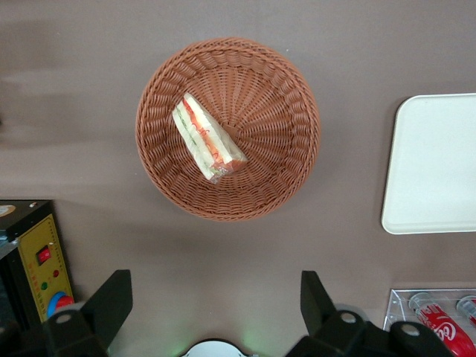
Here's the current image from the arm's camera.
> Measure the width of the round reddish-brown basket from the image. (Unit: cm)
29.0 cm.
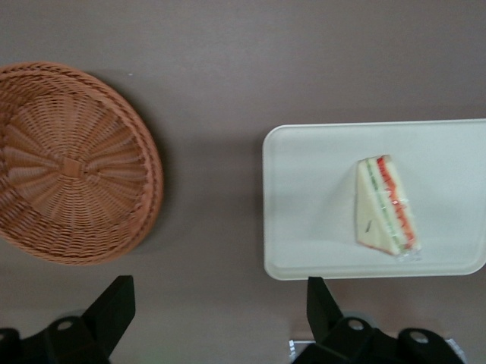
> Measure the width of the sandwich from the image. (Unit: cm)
8.4 cm.
